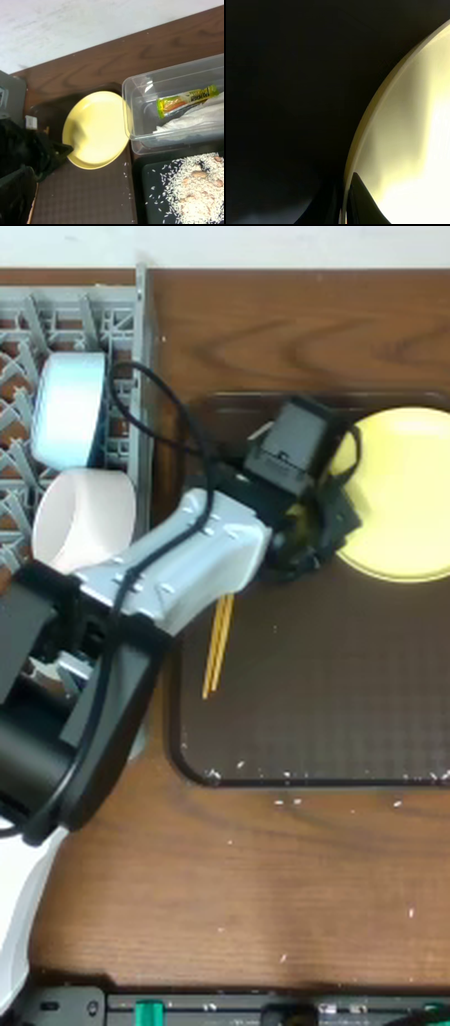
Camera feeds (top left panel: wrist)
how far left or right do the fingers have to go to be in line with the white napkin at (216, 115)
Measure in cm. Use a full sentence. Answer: Centering the tool tip on the white napkin at (216, 115) calls for a sideways translation of 16.5 centimeters right.
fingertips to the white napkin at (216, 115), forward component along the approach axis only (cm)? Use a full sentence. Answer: Along where the gripper points, the separation between its tips and the white napkin at (216, 115) is 29.1 centimeters.
